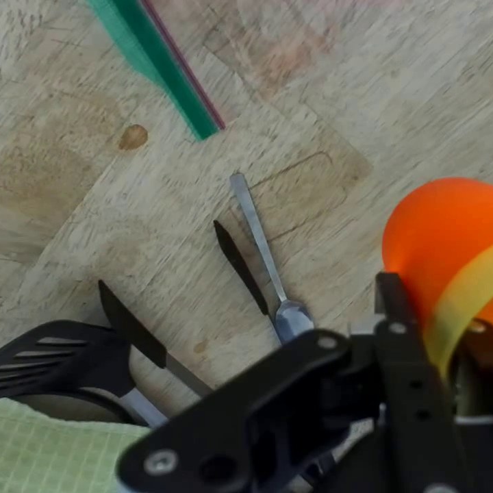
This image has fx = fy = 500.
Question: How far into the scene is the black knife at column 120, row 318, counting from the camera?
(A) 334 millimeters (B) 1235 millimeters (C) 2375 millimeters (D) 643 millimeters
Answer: A

